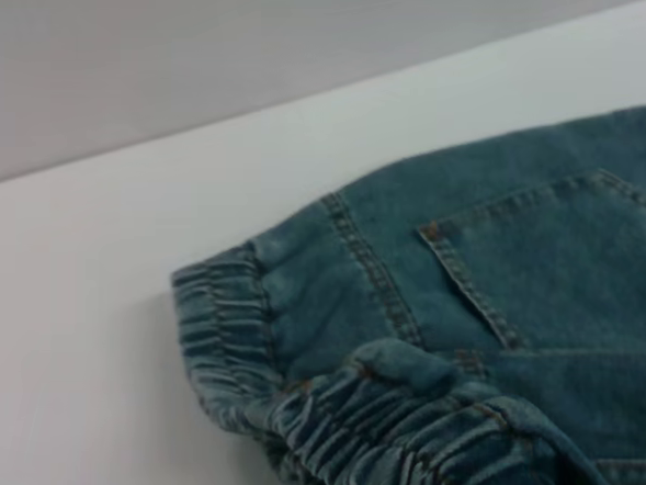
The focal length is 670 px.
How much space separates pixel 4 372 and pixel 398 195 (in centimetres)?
21.7

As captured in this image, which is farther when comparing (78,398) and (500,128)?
(500,128)

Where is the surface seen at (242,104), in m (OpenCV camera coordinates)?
(-0.049, -0.085, 0.410)

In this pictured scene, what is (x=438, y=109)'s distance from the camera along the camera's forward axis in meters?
0.427

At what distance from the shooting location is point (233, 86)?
1.299 feet

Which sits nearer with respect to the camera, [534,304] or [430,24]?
[534,304]

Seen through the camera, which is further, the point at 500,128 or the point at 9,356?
the point at 500,128

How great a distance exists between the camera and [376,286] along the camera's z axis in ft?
1.075

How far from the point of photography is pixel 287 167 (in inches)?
15.66

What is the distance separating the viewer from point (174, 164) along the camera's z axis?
40.0 cm

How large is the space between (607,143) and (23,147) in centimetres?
33.2

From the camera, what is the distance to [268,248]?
34.7cm

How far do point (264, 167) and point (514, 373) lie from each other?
187 mm

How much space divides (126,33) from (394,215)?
169mm

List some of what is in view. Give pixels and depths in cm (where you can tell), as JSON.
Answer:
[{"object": "pocket", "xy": [562, 257], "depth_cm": 33.9}, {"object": "elastic waistband", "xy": [397, 421]}]

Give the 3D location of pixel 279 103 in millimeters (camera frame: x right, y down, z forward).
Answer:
(-28, -87, 420)

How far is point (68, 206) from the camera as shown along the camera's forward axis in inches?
15.08

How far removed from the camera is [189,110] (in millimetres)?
399
